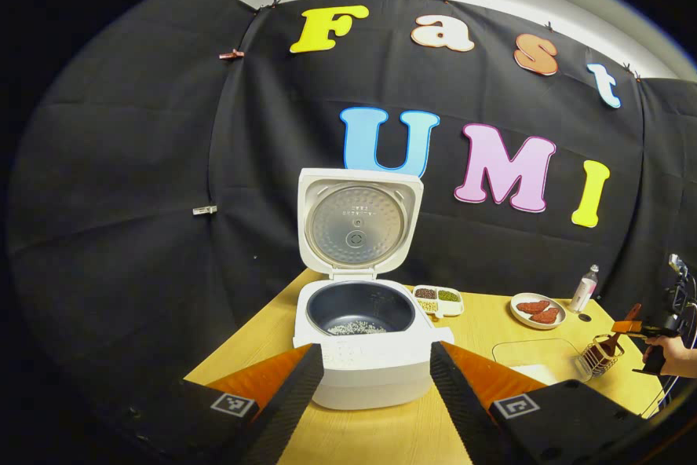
**Grasp planning: width of the lid at (357, 213)?**
229 millimeters

**Range to the dark inner pot?**
553 millimeters

